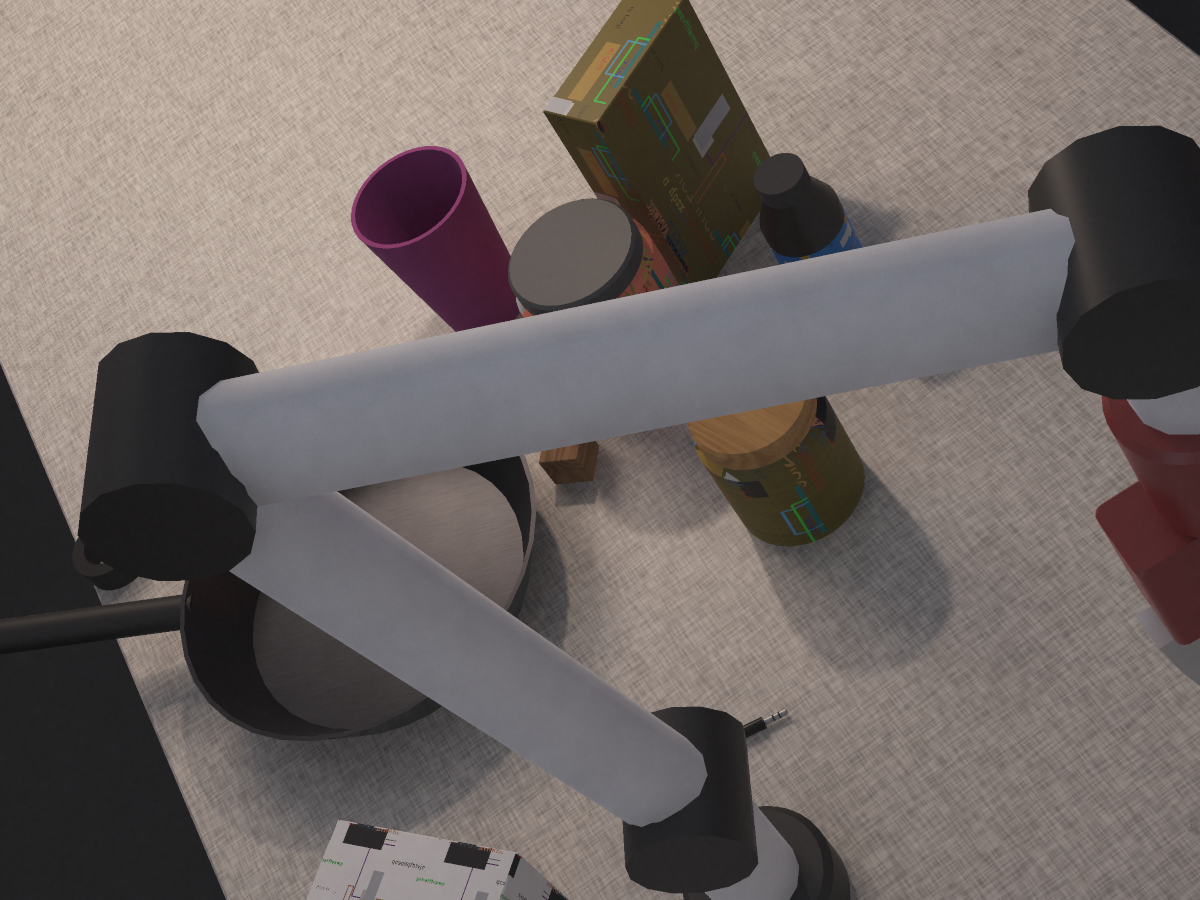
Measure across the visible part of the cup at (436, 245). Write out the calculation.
Actual size ~ 7.0 cm
Edge pixels: (391, 269), (491, 218)
Size in the image = sqrt((491 - 391)**2 + (269 - 218)**2) = 112 px
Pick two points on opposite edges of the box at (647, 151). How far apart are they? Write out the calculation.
Actual size ~ 11.0 cm
Edge pixels: (591, 187), (738, 95)
Size in the image = sqrt((738 - 591)**2 + (187 - 95)**2) = 173 px
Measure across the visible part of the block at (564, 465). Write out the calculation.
Actual size ~ 3.2 cm
Edge pixels: (545, 469), (596, 460)
Size in the image = sqrt((596 - 545)**2 + (469 - 460)**2) = 52 px
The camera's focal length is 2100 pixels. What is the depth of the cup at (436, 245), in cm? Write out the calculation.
Depth = focal length * actual size / size in the image = 2100 * 7.0 / 112 = 131.2 cm
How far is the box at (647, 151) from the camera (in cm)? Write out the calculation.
Depth = focal length * actual size / size in the image = 2100 * 11.0 / 173 = 133.5 cm
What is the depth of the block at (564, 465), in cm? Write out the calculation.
Depth = focal length * actual size / size in the image = 2100 * 3.2 / 52 = 129.2 cm
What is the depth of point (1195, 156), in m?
0.677
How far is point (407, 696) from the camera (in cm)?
123.3
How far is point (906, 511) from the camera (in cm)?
116.9
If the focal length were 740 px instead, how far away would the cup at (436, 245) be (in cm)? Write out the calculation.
Depth = focal length * actual size / size in the image = 740 * 7.0 / 112 = 46.2 cm
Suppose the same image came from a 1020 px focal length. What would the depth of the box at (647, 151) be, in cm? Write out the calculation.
Depth = focal length * actual size / size in the image = 1020 * 11.0 / 173 = 64.9 cm
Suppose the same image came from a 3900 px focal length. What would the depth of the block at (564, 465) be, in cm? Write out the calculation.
Depth = focal length * actual size / size in the image = 3900 * 3.2 / 52 = 240.0 cm
